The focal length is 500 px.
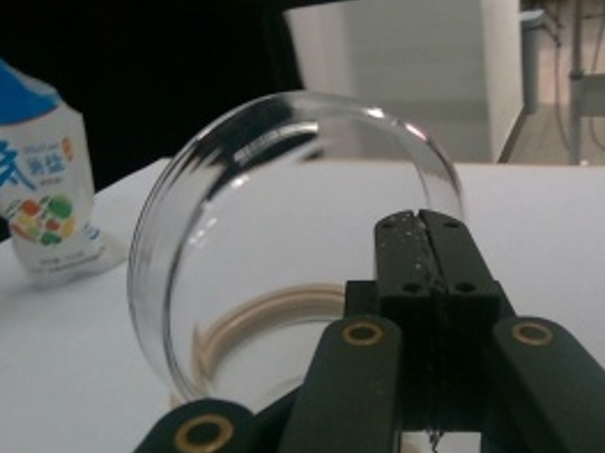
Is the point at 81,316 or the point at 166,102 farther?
the point at 166,102

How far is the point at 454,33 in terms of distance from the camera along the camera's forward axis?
1.560m

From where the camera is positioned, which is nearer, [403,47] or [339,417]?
[339,417]

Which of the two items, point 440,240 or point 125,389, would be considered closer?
point 440,240

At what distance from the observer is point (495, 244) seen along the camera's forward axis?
0.359 metres

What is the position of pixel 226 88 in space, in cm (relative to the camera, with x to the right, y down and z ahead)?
(-22.6, -42.5, 158.2)

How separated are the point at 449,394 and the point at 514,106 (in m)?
2.233

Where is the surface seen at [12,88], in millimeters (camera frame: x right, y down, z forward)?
(-210, -102, 398)

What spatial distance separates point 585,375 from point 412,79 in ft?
5.774

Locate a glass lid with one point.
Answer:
(279, 233)

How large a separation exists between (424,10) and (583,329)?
1518 mm

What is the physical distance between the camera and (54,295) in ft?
1.468

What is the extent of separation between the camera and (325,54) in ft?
5.845

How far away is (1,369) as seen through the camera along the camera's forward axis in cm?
37.3

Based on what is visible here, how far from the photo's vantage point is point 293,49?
1.750 m

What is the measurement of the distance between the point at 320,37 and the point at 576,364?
5.995ft

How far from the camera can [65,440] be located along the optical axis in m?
0.299

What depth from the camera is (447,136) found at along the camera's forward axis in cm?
176.0
